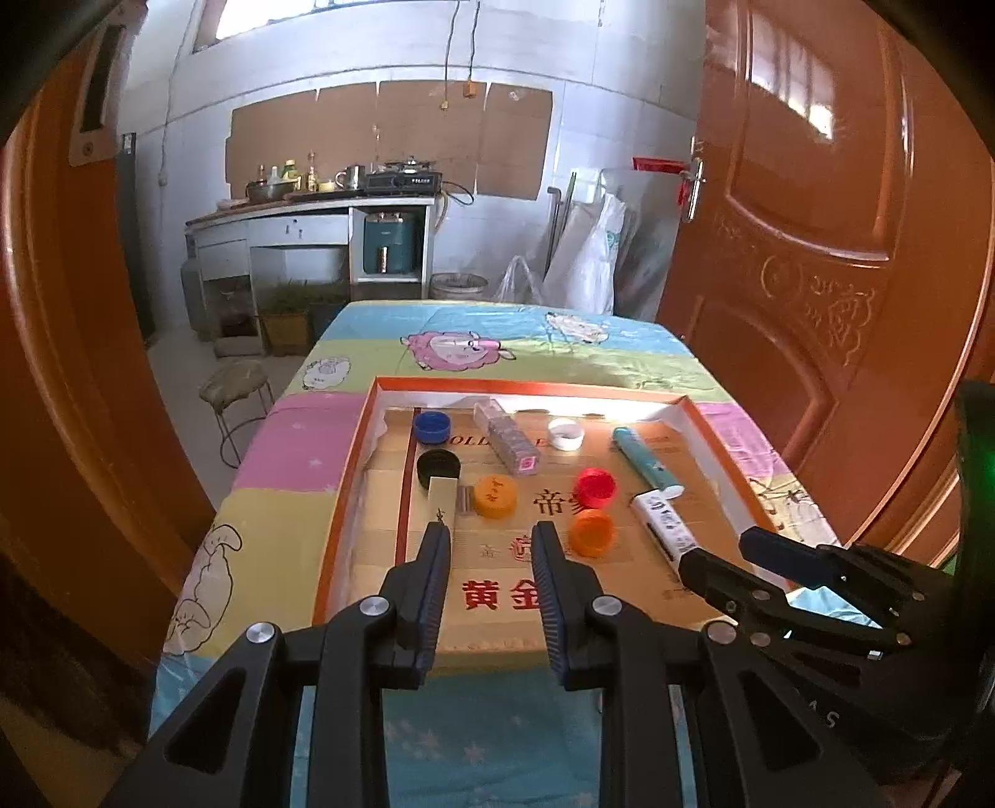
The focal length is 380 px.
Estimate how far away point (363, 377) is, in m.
0.373
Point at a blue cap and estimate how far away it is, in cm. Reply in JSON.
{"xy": [433, 424], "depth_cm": 30.2}
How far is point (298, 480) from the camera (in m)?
0.253
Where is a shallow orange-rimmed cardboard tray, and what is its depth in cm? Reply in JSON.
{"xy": [492, 626], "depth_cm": 19.0}
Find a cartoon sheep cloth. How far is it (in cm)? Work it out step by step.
Location: (433, 348)
Opposite edges: (410, 350), (511, 352)
Span in the image = √((511 - 410)² + (352 - 350)²) = 101 px
Real span ≈ 11.9 cm
Distance from the camera = focal length × real span / span in the image = 380 × 11.9 / 101 = 44.8 cm
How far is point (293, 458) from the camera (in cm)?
27.0
